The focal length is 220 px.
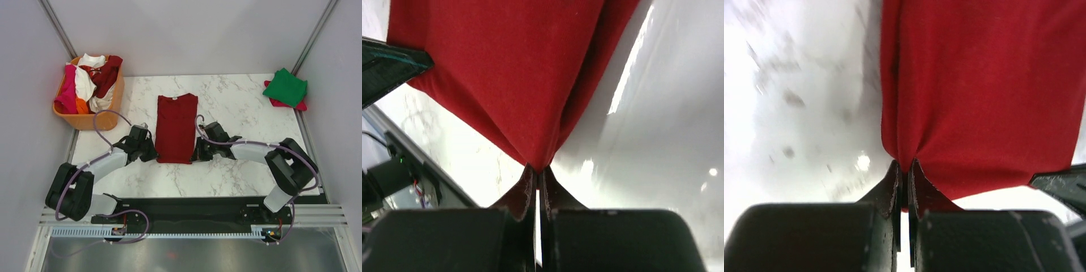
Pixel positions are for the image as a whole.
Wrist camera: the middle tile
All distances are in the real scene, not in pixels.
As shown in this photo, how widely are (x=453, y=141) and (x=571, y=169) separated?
0.18 meters

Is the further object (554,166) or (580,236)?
(554,166)

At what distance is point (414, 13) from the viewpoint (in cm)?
18.2

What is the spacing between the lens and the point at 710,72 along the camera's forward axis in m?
0.09

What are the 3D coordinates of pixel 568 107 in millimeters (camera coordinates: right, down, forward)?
(16, -17, 134)

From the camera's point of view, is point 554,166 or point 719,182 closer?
point 719,182

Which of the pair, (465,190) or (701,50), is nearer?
(701,50)

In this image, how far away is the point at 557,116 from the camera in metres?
0.13

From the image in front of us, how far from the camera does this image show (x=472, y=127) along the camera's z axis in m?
0.19

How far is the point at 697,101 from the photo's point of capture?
96mm

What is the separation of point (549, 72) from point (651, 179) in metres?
0.08

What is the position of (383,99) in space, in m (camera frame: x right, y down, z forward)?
(-0.290, -0.068, 0.401)

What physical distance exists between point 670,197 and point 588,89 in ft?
0.24

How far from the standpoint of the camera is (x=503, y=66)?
148 mm

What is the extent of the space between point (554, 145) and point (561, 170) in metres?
0.03

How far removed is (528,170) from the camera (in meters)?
0.13

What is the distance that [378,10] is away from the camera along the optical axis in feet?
0.88
